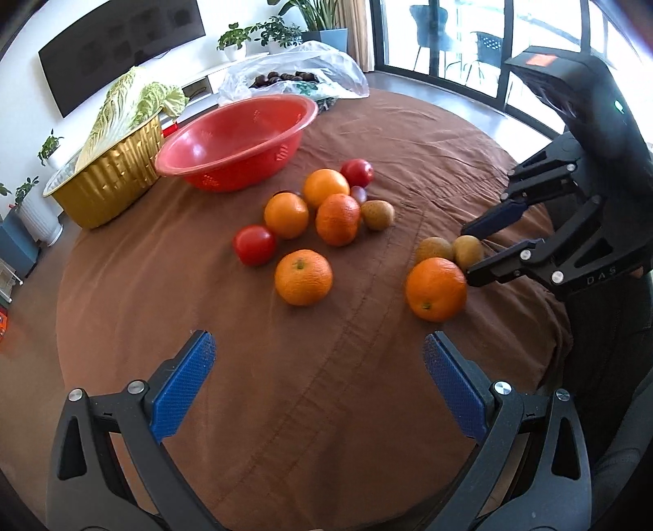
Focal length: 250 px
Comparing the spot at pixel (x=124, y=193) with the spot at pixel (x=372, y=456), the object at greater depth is the spot at pixel (x=124, y=193).
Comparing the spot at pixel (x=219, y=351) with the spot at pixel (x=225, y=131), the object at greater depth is the spot at pixel (x=225, y=131).
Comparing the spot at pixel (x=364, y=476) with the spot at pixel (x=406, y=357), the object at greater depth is the spot at pixel (x=406, y=357).
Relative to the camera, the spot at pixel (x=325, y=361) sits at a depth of 14.3 cm.
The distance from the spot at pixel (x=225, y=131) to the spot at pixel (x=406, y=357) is 35.2 cm.
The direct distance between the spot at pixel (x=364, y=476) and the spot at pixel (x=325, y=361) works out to 7.5 cm.
